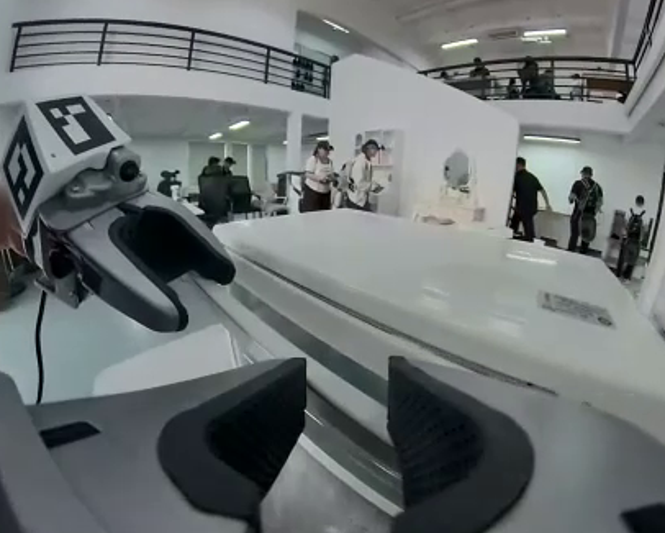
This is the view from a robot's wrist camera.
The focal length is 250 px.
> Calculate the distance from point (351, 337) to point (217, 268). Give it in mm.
131
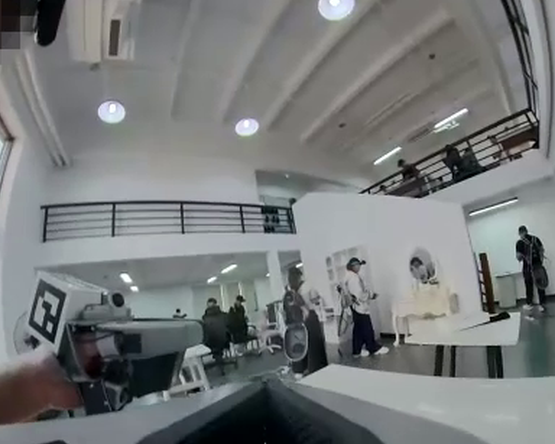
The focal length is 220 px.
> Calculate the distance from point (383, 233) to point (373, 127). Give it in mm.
4711
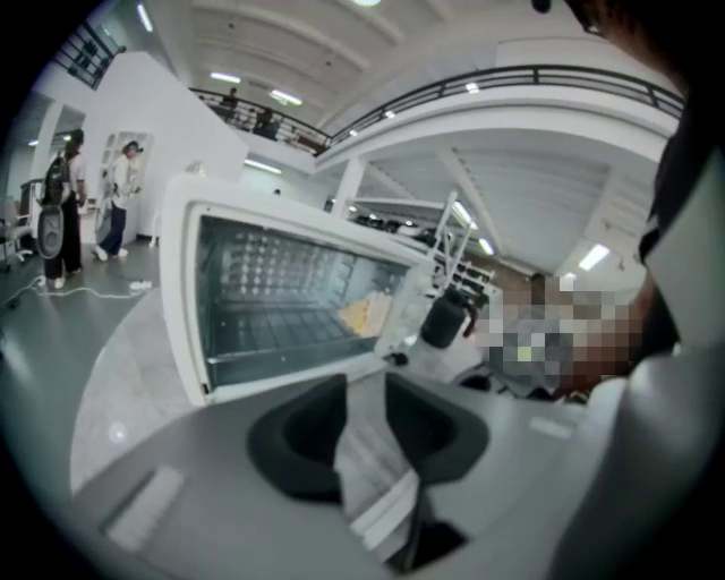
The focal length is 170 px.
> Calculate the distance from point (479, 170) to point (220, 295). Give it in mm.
3115
